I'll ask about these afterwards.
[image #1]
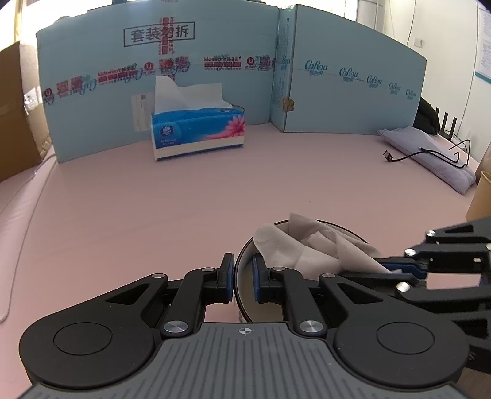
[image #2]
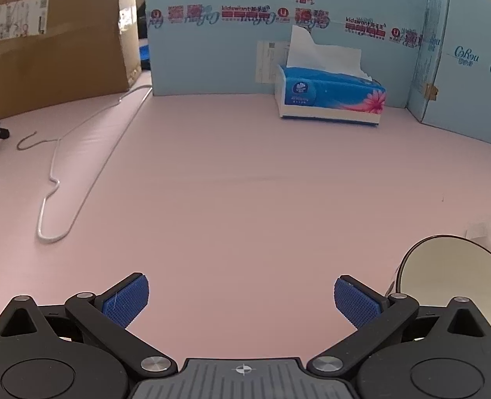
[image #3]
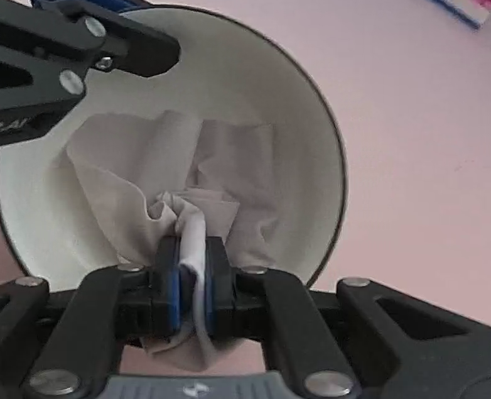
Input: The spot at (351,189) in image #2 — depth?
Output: 287mm.
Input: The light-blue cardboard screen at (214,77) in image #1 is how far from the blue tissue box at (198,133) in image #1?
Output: 147mm.
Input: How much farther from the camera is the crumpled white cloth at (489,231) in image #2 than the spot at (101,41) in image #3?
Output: 123mm.
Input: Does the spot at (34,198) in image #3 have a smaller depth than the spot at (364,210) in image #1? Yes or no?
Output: Yes.
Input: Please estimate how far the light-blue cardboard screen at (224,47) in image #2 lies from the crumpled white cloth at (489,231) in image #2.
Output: 458mm.
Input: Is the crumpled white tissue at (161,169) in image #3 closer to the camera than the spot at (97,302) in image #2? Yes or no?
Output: No.
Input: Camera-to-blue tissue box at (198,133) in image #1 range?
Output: 347mm.
